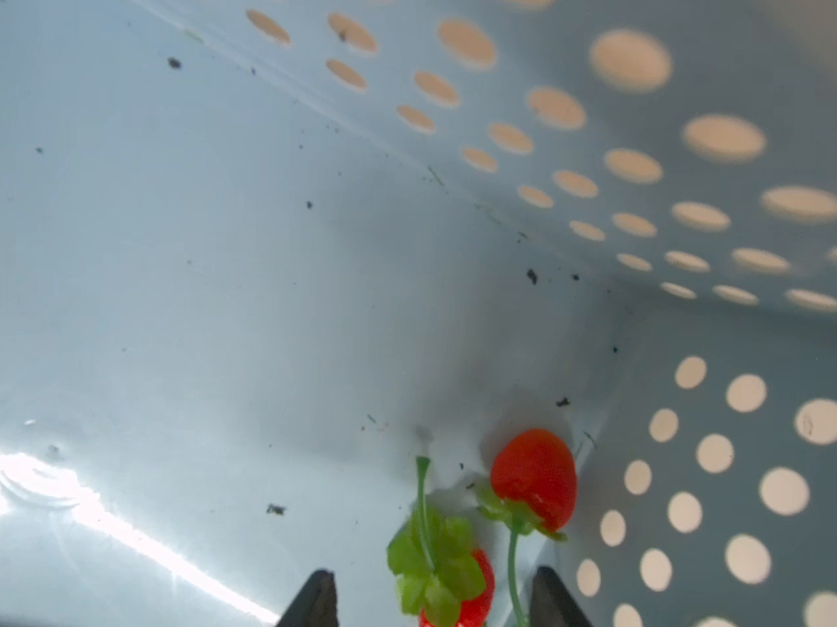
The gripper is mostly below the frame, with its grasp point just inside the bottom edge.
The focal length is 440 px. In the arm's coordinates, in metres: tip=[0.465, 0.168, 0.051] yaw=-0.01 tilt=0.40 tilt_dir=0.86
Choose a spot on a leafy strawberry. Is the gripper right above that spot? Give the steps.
Leafy strawberry: pixel (451, 605)
Spot straight below the gripper: (388, 516)
Gap right in the picture ≈ 0.014 m
Gap up in the picture ≈ -0.018 m
Picture right, in the arm's axes = (cos(yaw), sin(yaw)) = (cos(-0.01), sin(-0.01)) = (1.000, -0.010)
Picture up, in the arm's axes = (-sin(yaw), cos(yaw)) = (0.010, 1.000)
Move = gap right × picture right + gap up × picture up = 0.014 × (1.000, -0.010) + (-0.018) × (0.010, 1.000) = (0.014, -0.018) m
Target = tip + move = (0.465, 0.168) + (0.014, -0.018) = (0.479, 0.150) m
Distance to move = √(0.014² + (-0.018)²) = 0.023 m
Lined up (within 0.02 m)? 0.023 ≥ 0.02, so no
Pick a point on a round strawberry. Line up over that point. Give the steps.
Round strawberry: pixel (533, 477)
Spot straight below the gripper: (388, 516)
Gap right in the picture ≈ 0.042 m
Gap up in the picture ≈ 0.010 m
Picture right, in the arm's axes = (cos(yaw), sin(yaw)) = (cos(-0.01), sin(-0.01)) = (1.000, -0.010)
Picture up, in the arm's axes = (-sin(yaw), cos(yaw)) = (0.010, 1.000)
Move = gap right × picture right + gap up × picture up = 0.042 × (1.000, -0.010) + 0.010 × (0.010, 1.000) = (0.042, 0.010) m
Target = tip + move = (0.465, 0.168) + (0.042, 0.010) = (0.507, 0.178) m
Distance to move = √(0.042² + 0.010²) = 0.043 m
Lined up before moving (within 0.02 m)? 0.043 ≥ 0.02, so no
